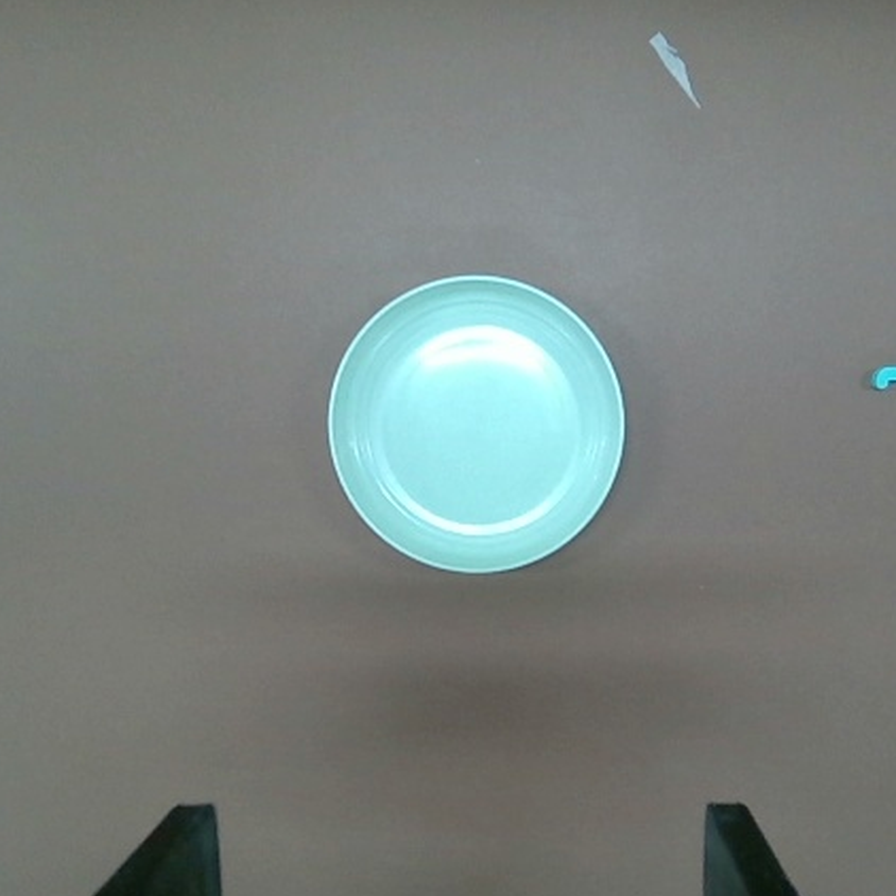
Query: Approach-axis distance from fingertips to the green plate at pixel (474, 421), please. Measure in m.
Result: 0.416
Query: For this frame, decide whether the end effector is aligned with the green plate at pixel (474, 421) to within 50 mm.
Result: nope
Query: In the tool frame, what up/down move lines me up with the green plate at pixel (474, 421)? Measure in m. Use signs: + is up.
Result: 0.088
